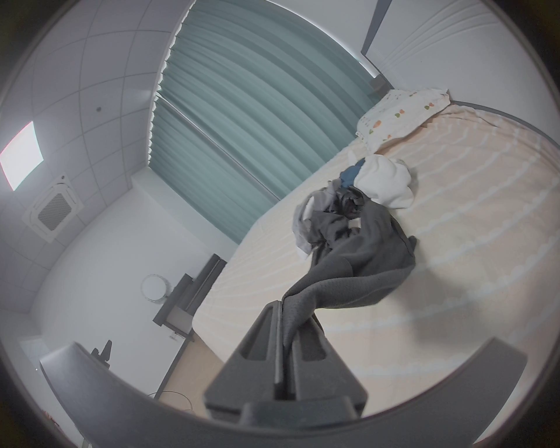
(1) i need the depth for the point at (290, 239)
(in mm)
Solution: 715 millimeters
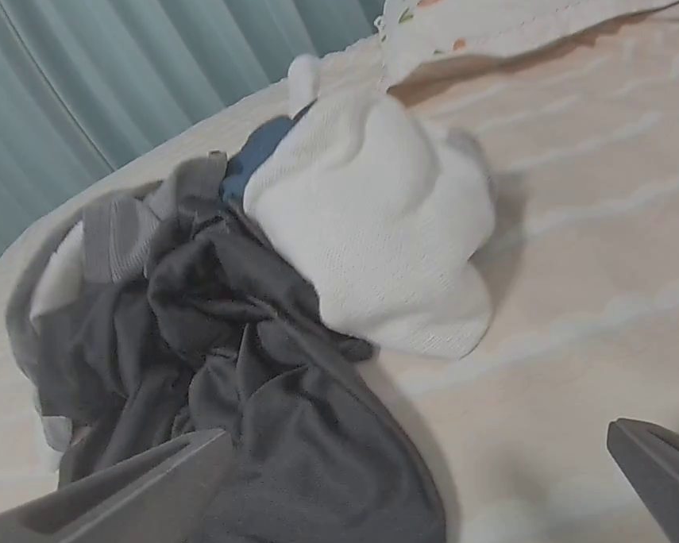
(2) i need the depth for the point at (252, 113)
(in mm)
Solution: 877 millimeters
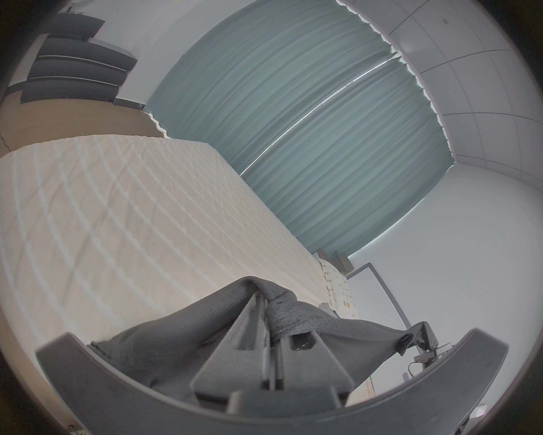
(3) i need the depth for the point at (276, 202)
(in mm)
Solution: 1643 millimeters
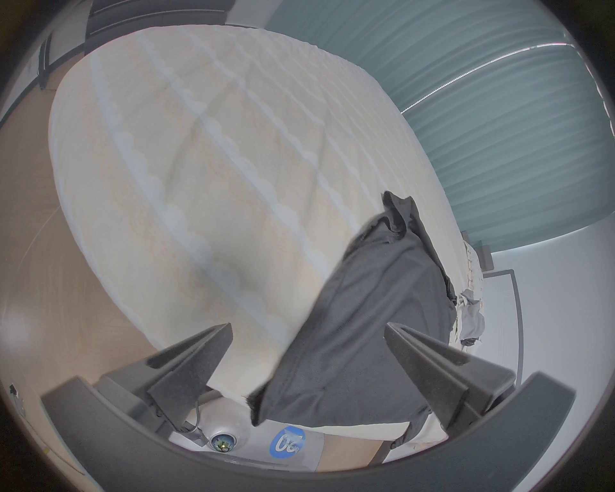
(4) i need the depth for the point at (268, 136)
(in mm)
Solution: 159 millimeters
